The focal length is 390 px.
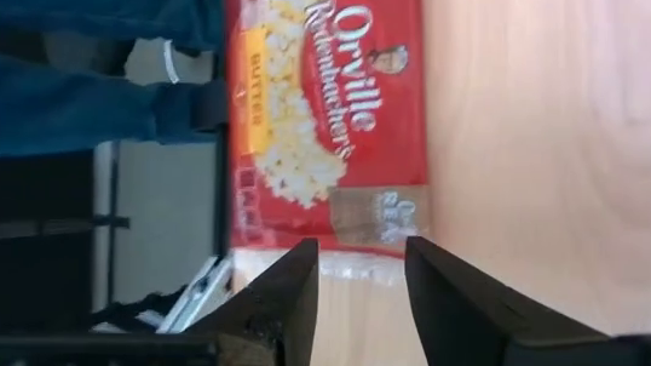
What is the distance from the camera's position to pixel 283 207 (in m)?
0.192

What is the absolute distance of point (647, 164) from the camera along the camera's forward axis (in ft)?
0.391

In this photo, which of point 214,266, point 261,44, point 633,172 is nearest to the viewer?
point 633,172

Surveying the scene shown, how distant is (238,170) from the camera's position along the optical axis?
0.212m

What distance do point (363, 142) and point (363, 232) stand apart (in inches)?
1.52

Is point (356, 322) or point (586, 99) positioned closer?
point (586, 99)

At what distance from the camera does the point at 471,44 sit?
5.87 inches

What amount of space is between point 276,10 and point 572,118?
0.140 meters

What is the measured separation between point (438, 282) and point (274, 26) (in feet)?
0.521

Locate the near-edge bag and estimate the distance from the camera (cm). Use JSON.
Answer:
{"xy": [327, 109], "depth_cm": 17.7}

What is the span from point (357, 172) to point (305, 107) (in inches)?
1.62

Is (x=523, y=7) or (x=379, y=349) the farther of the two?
(x=379, y=349)

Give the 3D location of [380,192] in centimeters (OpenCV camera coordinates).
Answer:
(2.3, 0.4, 16.4)

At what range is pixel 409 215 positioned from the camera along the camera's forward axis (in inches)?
6.28

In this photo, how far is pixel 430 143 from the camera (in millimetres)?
158

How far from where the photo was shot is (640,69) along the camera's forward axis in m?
0.120

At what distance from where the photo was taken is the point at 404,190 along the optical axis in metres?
0.159

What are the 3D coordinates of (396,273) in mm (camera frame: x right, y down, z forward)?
(30, 38, 167)
